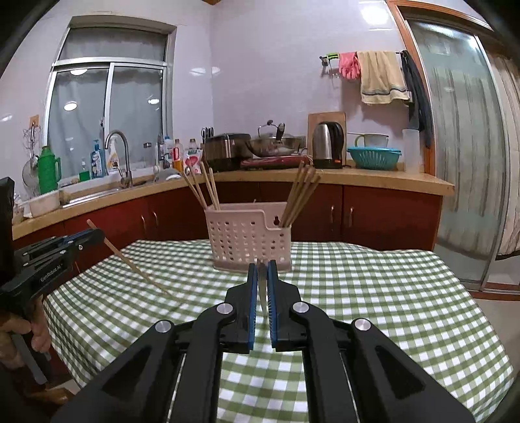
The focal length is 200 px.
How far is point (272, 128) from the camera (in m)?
0.947
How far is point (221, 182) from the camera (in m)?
1.022
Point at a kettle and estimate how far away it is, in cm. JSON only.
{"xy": [327, 137], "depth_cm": 84.0}
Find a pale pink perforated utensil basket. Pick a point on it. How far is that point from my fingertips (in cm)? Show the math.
Where the fingertips would meet: pixel (263, 274), depth ≈ 12.9 cm
Pale pink perforated utensil basket: pixel (244, 232), depth ≈ 41.8 cm
Forward = object depth − fingertip depth = 41.8 − 12.9 = 28.9 cm
Right of the fingertips ≈ -3.7 cm
Down from the fingertips ≈ -0.8 cm
Straight-line distance = √(forward² + right² + down²) = √(28.9² + (-3.7)² + (-0.8)²) = 29.1 cm
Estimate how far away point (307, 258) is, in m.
0.489
